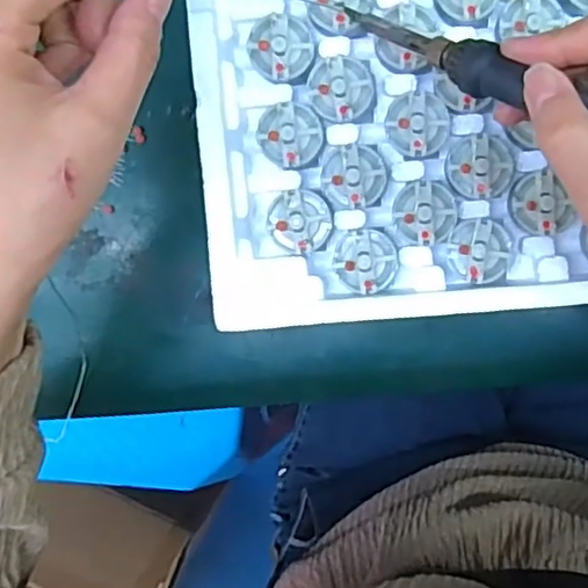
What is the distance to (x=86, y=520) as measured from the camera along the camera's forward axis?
0.875 m

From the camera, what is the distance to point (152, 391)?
40.0 centimetres

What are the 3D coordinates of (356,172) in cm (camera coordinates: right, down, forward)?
(3.0, -5.8, 31.7)

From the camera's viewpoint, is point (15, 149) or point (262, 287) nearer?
point (15, 149)

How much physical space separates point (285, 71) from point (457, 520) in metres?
0.260

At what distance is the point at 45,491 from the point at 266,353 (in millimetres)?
575

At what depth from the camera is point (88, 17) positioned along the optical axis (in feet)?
0.862

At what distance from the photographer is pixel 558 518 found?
0.374 metres

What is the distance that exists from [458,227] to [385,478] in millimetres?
241

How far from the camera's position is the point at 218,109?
0.322 m

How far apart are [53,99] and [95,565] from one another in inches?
29.24

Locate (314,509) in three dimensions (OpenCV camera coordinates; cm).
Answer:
(1.8, 15.3, 50.5)

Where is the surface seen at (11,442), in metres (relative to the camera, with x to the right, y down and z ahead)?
(-0.111, 0.058, 0.305)

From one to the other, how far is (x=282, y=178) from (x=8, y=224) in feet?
0.457

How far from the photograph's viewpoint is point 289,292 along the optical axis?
1.094 feet

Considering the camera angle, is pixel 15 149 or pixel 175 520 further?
pixel 175 520

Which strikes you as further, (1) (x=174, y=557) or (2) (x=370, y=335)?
(1) (x=174, y=557)

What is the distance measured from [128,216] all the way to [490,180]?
7.77 inches

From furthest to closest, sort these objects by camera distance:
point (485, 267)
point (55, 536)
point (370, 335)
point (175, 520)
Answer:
1. point (175, 520)
2. point (55, 536)
3. point (370, 335)
4. point (485, 267)

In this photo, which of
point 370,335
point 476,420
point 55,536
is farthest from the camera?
point 55,536

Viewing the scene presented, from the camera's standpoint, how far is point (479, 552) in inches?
14.86

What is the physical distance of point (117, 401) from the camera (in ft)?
1.324

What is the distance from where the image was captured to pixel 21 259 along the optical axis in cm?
25.5
